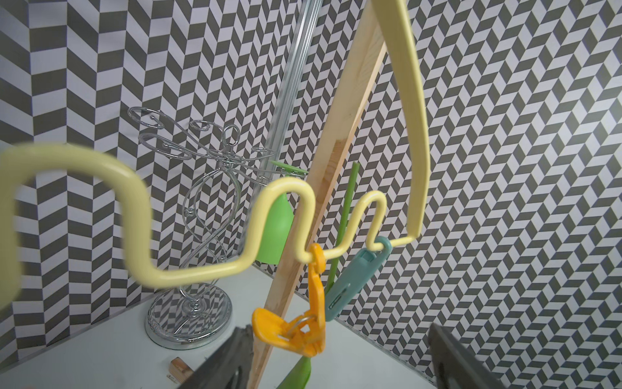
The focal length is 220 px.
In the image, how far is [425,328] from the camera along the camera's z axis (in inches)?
22.65

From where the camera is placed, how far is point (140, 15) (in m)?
0.264

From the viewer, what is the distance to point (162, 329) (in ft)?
1.249

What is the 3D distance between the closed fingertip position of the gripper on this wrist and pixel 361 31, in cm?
18.8

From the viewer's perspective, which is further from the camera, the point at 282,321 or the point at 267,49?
the point at 267,49

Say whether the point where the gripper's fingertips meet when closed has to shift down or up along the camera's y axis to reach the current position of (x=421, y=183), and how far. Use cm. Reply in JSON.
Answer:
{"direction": "up", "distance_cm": 6.2}

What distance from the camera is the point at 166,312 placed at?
405 millimetres

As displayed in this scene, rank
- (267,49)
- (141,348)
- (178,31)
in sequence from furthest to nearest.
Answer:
(267,49), (141,348), (178,31)

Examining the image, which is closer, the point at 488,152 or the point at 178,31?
the point at 178,31

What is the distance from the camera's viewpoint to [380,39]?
0.159 m

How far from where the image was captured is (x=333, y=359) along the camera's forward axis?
0.485 m

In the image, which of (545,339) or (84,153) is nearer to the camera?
(84,153)

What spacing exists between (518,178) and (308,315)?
543 mm

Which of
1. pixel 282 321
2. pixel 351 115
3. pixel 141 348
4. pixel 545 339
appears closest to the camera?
pixel 282 321

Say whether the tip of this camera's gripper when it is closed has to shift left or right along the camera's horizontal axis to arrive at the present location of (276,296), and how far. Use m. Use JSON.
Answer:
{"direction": "left", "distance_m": 0.057}

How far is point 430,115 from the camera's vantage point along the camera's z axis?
18.90 inches

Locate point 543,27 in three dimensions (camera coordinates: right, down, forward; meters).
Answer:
(0.395, -0.318, 0.404)

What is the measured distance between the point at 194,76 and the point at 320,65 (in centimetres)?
28.8

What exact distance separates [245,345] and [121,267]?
17.30 inches

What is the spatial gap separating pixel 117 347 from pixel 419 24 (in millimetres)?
784

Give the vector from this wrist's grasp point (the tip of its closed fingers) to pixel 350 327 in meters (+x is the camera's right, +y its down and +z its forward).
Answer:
(0.058, 0.266, 0.523)

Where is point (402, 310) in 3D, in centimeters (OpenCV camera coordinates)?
(19.5, 25.5, 58.3)

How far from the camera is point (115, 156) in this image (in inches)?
11.96

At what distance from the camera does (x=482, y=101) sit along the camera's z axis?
0.450 m

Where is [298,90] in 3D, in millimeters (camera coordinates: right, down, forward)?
(-77, -278, 547)

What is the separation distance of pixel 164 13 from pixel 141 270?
1.203 feet

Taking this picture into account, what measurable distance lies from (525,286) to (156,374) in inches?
28.94
